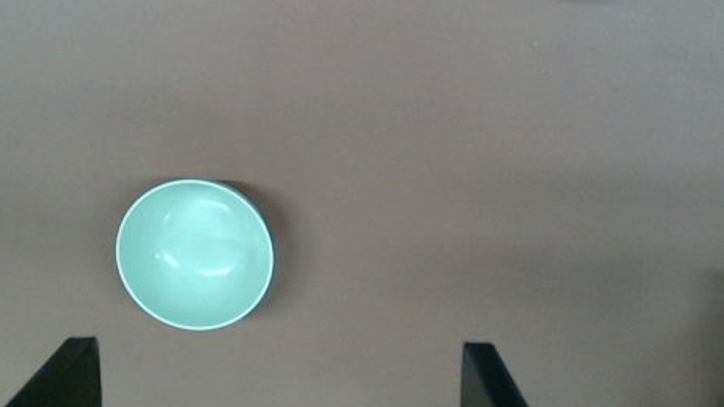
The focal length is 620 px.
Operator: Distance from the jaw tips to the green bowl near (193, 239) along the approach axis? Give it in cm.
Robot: 40
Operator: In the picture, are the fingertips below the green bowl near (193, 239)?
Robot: yes
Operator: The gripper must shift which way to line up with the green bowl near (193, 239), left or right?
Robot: left
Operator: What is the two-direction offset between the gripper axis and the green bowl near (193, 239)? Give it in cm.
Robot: left 11; down 9
